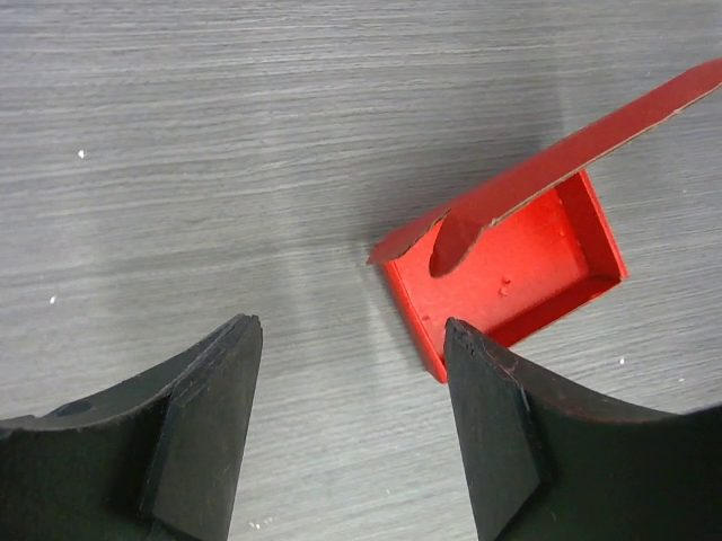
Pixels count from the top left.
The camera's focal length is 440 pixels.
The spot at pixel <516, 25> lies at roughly 26.7 cm from the camera.
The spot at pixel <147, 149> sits 22.2 cm from the camera.
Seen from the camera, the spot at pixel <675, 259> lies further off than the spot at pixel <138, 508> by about 22.5 cm.
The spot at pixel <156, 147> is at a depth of 22.3 cm.
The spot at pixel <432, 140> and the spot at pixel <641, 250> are 15.8 cm apart.
